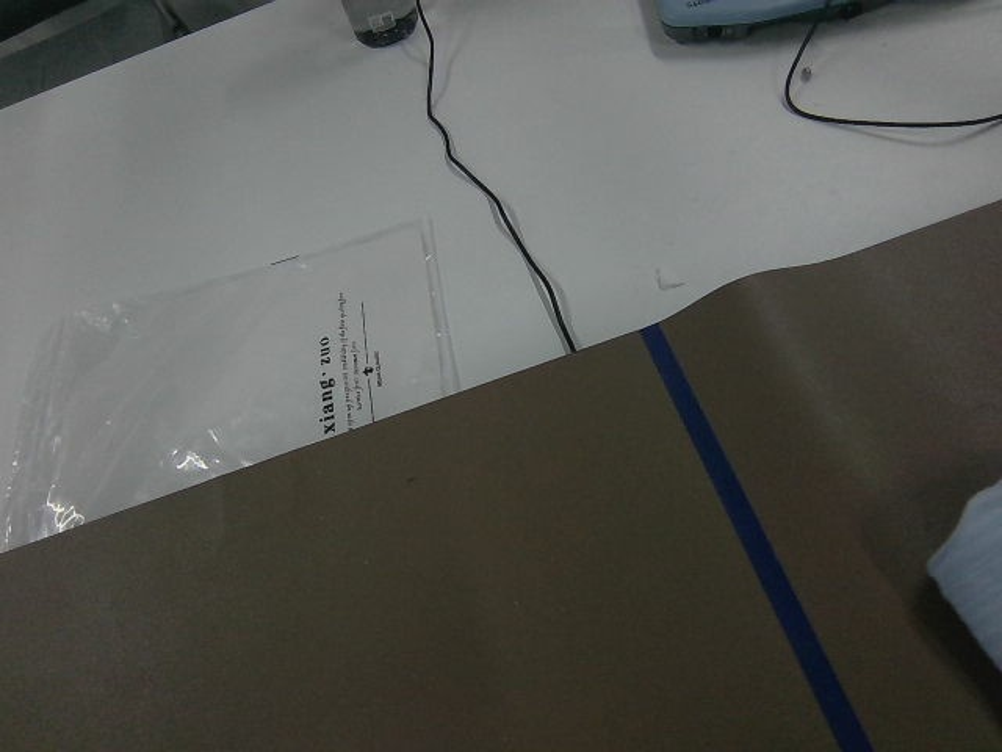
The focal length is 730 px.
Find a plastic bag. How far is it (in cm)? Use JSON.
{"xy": [162, 392], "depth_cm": 55.6}
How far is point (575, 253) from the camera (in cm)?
53.8
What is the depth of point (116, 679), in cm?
32.8
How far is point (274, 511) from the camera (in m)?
0.356
